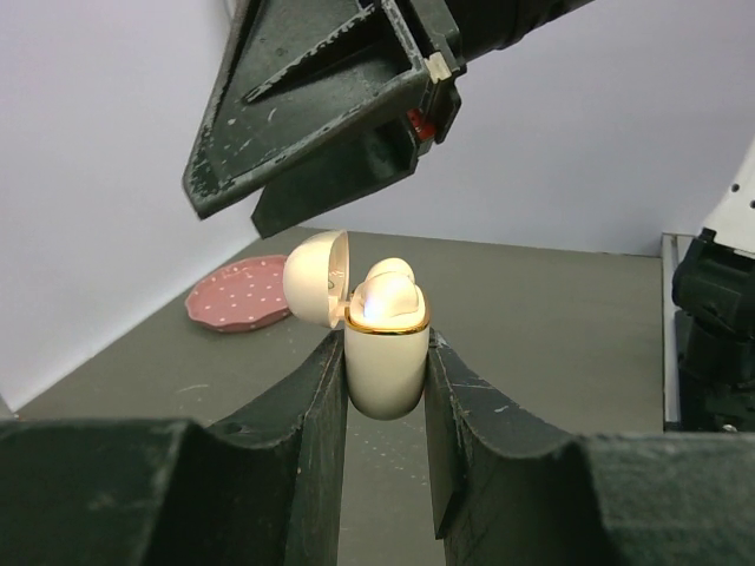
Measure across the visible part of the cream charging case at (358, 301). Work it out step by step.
Actual size ≈ 5.1 cm
Endpoints: (314, 236), (420, 394)
Size in pixels = √((420 - 314)² + (394 - 236)²) = 190 px
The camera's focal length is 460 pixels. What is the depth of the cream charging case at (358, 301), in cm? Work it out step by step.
Depth = focal length × actual size / size in pixels = 460 × 5.1 / 190 = 12.3 cm
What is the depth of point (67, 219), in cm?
62.9
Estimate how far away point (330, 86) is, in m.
0.135
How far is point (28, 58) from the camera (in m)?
0.569
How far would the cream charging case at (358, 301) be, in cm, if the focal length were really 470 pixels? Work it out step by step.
Depth = focal length × actual size / size in pixels = 470 × 5.1 / 190 = 12.6 cm
